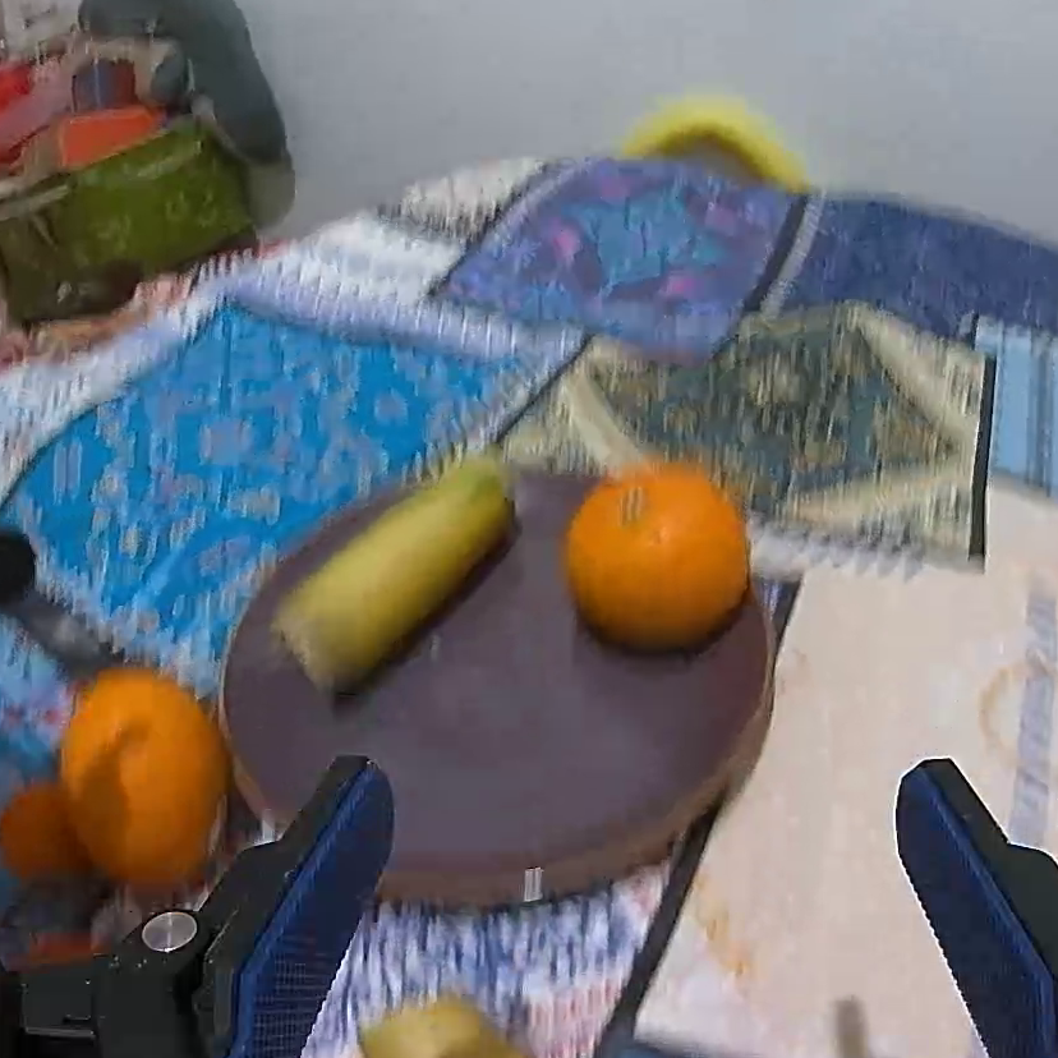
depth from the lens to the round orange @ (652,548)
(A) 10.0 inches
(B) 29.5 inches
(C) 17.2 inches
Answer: (A) 10.0 inches
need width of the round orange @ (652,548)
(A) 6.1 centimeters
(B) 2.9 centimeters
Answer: (A) 6.1 centimeters
